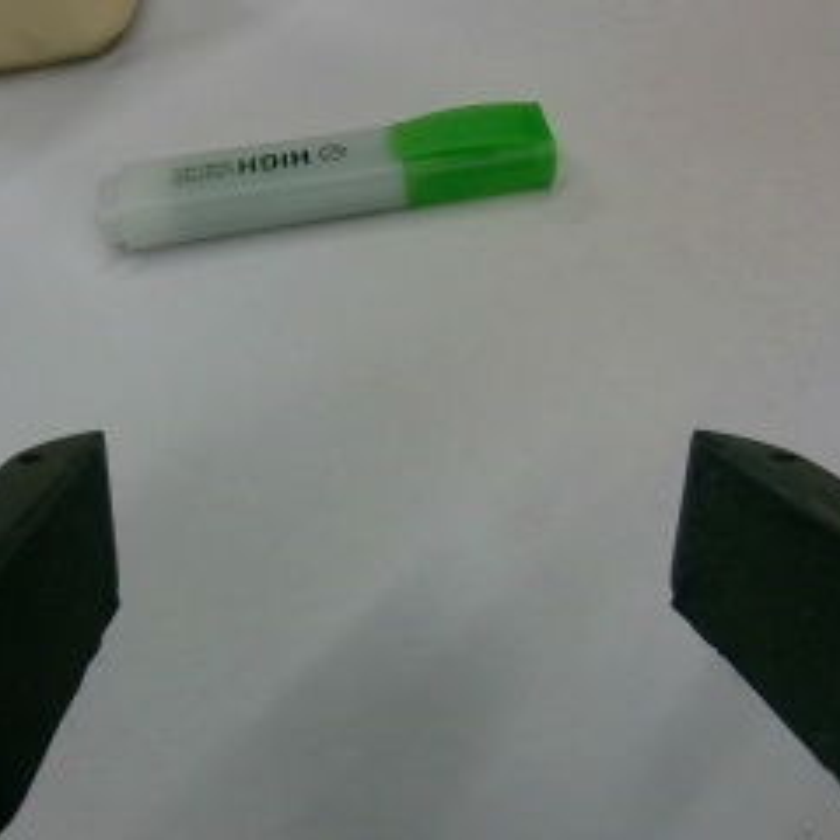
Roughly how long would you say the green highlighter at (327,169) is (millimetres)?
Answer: Around 125 millimetres.
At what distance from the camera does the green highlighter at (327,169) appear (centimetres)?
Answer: Around 20.7 centimetres.
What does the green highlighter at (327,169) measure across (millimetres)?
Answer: Around 22 millimetres.
